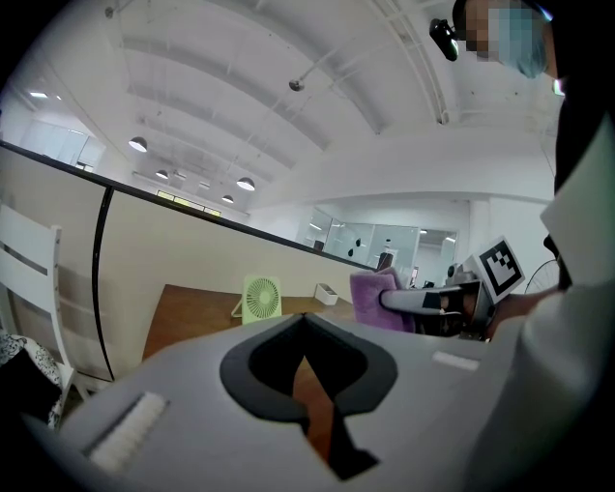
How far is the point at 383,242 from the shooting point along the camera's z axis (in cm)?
392.8

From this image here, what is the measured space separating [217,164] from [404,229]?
6.778m

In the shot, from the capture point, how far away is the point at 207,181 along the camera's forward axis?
4.924 m

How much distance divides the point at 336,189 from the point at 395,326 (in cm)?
319.6

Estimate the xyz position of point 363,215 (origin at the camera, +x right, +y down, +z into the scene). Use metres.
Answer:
(1.701, -0.945, 4.248)

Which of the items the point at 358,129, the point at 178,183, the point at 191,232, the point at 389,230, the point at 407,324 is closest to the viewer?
the point at 407,324

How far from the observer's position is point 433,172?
5.329ft

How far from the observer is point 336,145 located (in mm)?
3316

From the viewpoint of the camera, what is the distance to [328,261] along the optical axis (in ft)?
3.054

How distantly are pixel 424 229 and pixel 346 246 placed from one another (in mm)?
2399

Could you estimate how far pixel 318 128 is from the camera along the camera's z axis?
9.719 ft

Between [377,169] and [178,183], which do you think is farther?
[178,183]

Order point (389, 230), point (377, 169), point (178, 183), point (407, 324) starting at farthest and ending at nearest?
point (178, 183) > point (389, 230) > point (377, 169) > point (407, 324)

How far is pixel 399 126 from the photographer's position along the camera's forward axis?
82.69 inches

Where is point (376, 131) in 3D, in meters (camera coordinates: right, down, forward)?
(1.402, -2.293, 2.322)

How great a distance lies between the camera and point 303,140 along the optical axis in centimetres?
340.8

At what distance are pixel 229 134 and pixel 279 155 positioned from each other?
1.670 m

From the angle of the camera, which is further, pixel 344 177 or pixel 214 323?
pixel 344 177

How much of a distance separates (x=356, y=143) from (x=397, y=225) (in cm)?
247.2

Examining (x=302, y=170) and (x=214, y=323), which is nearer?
(x=214, y=323)

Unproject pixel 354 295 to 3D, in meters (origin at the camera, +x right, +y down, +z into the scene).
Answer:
(0.068, 0.072, 0.201)

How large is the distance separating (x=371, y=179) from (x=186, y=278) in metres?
2.898

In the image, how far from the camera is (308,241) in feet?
14.644
